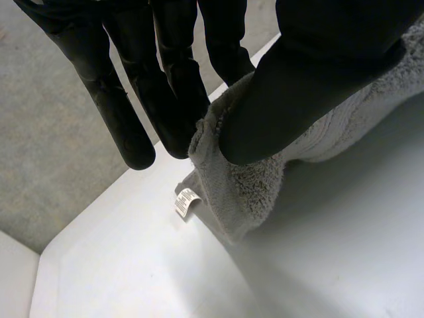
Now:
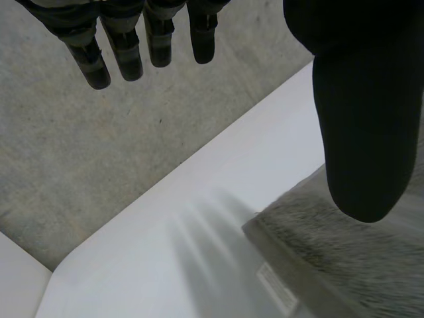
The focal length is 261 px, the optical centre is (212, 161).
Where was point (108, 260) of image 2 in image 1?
[87, 234]
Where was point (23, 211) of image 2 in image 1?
[11, 209]
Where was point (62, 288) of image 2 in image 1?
[53, 259]
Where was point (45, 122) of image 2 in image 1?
[24, 138]
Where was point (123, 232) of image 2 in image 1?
[96, 215]
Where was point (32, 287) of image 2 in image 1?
[28, 264]
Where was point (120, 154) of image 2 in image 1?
[86, 158]
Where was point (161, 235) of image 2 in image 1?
[124, 210]
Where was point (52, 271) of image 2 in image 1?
[40, 254]
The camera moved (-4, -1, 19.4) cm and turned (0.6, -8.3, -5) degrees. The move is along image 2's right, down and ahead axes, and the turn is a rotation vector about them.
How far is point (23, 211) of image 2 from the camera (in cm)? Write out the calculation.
Match in image 1: (11, 209)
Lens distortion: small
Without the rotation = (11, 209) rotated by (-0.6, 8.3, 5) degrees = (62, 193)
Parallax in x = 62 - 23 = 39 px
Pixels from centre = 62 - 212 = -150 px
Depth = (focal length × move right - pixels from centre × move ahead) / parallax = (261 × (-4) - (-150) × 19.4) / 39 = (-1044 - (-2910)) / 39 = 1866 / 39 = 47.8 cm
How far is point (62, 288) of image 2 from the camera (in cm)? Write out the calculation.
Match in image 1: (53, 259)
Lens distortion: small
Without the rotation = (53, 259) rotated by (-0.6, 8.3, 5) degrees = (93, 243)
Parallax in y = 243 - 288 = -45 px
Pixels from centre = 243 - 161 = 82 px
Depth = (focal length × move down - pixels from centre × move ahead) / parallax = (261 × (-1) - 82 × 19.4) / (-45) = (-261 - 1590.8) / (-45) = -1851.8 / (-45) = 41.2 cm
